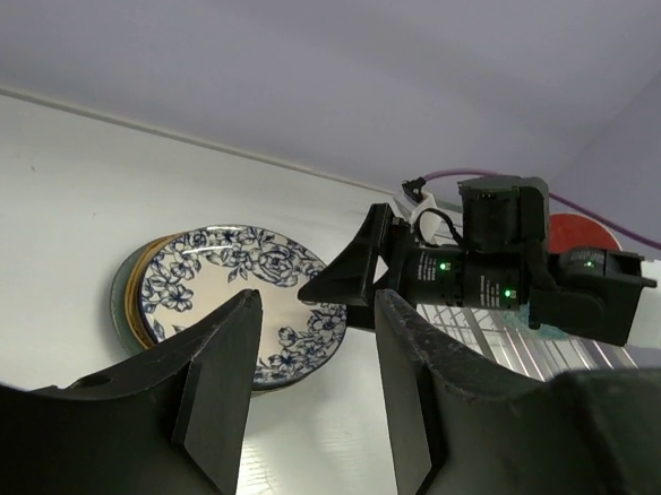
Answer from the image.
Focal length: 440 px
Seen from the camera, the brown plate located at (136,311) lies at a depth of 41.8cm.
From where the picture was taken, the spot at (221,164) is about 70.2cm away.
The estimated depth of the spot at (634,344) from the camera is 33.9cm.
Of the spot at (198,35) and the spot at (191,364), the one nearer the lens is the spot at (191,364).
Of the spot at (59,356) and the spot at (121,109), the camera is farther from the spot at (121,109).
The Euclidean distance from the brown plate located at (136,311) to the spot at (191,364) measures 37.2cm.
